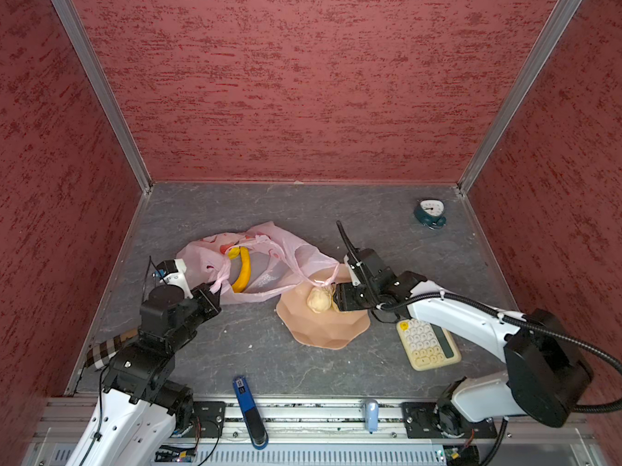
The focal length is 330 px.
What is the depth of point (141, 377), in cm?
50.6
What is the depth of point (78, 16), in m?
0.829
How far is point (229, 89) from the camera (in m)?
0.974
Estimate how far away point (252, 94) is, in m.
0.985
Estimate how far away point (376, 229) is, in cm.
111.4
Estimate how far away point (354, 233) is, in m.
1.108
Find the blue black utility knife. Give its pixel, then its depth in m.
(258, 435), 0.694 m
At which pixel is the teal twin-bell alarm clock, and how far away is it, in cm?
(430, 213), 110.1 cm
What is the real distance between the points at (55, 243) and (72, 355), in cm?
30.6
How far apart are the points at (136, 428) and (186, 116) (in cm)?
83.0
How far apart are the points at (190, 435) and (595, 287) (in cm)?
95.0
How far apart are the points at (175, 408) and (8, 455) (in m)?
0.366
